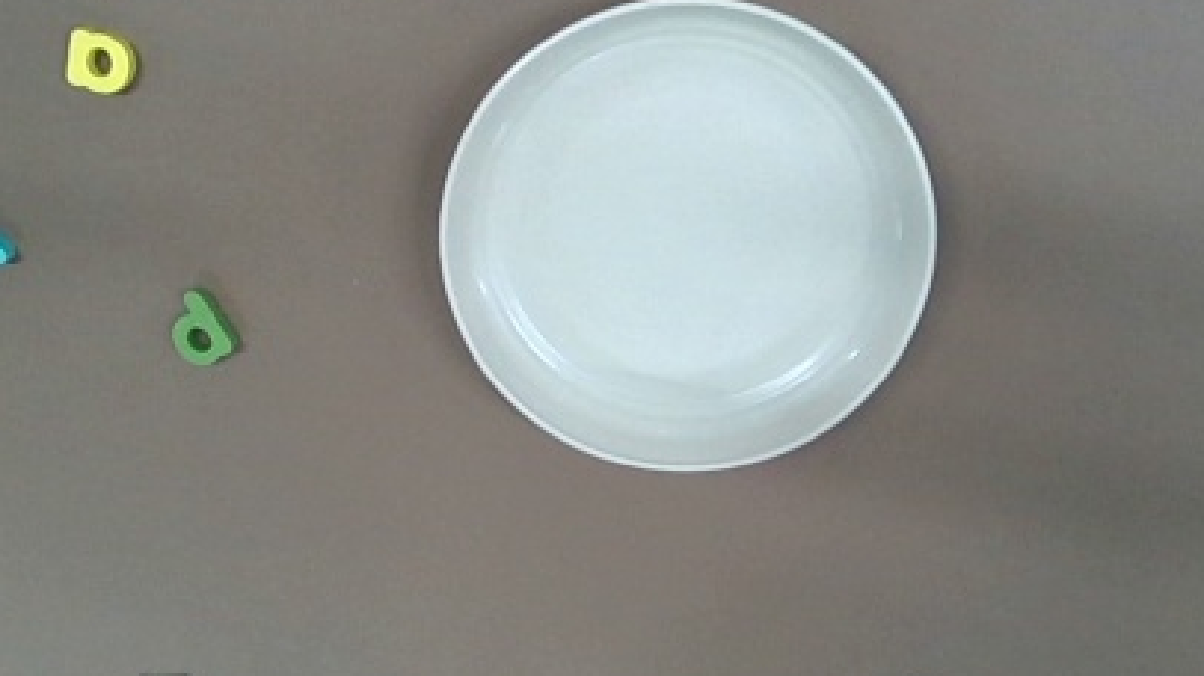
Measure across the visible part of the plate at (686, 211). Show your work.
Physical size ≈ 19.8 cm
Opposite edges: (440, 234), (935, 234)
Apparent size = 935 - 440 = 495 px
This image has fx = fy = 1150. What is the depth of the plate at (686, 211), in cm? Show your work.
Depth = focal length * physical size / apparent size = 1150 * 19.8 / 495 = 46.0 cm
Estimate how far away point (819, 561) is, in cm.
53.2
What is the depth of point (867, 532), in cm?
52.5
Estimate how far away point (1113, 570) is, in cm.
52.4
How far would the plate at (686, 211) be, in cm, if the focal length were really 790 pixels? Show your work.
Depth = focal length * physical size / apparent size = 790 * 19.8 / 495 = 31.6 cm
